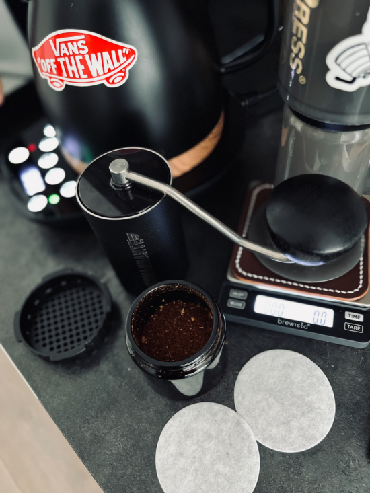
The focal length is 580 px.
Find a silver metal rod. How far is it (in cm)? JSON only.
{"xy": [206, 216], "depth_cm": 32.7}
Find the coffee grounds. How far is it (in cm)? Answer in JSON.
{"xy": [175, 331], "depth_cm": 34.7}
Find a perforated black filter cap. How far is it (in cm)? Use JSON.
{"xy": [64, 315], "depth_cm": 39.6}
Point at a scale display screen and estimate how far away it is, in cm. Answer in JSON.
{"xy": [293, 311], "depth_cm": 37.0}
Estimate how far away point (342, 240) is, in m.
0.295
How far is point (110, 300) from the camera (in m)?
0.396
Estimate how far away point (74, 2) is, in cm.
32.6
